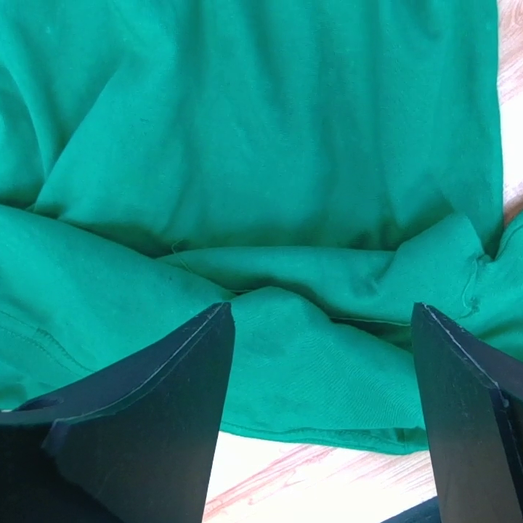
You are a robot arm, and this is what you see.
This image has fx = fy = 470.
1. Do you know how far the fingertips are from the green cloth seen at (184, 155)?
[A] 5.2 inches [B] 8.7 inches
A
